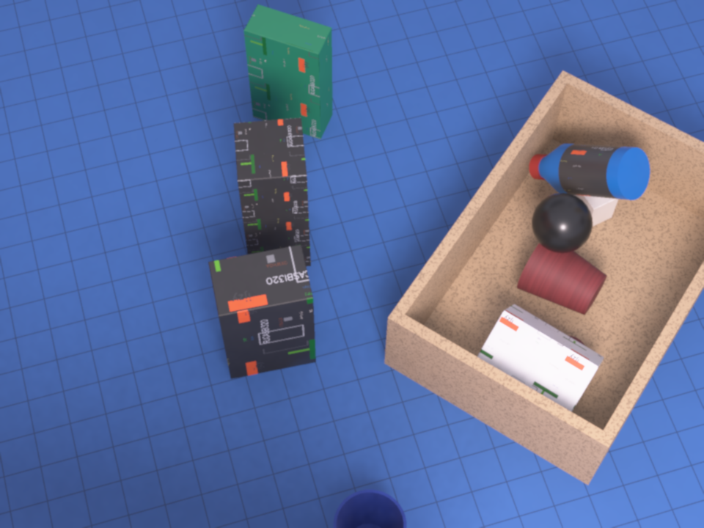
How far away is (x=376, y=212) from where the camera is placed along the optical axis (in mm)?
1538

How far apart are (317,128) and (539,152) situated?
272mm

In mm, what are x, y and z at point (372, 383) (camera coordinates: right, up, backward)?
(23, -134, -1435)

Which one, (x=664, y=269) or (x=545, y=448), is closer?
(x=545, y=448)

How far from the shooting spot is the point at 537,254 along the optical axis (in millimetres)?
1429

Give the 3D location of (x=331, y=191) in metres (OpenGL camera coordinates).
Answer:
(-0.024, 0.088, -1.552)

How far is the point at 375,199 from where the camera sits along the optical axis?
154.7cm

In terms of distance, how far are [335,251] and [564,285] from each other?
10.74 inches

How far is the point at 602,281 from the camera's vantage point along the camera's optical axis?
143.3 cm

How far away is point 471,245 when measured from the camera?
58.07 inches

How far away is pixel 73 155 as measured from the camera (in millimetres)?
1573

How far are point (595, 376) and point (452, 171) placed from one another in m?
0.310

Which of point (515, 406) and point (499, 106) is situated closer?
point (515, 406)

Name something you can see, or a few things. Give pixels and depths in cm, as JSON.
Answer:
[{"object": "box", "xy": [290, 69], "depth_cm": 147.9}, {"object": "ball", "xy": [562, 223], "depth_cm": 138.1}]

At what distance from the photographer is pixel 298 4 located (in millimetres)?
1684

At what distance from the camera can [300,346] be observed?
4.589 ft

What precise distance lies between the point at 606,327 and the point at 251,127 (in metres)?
0.466
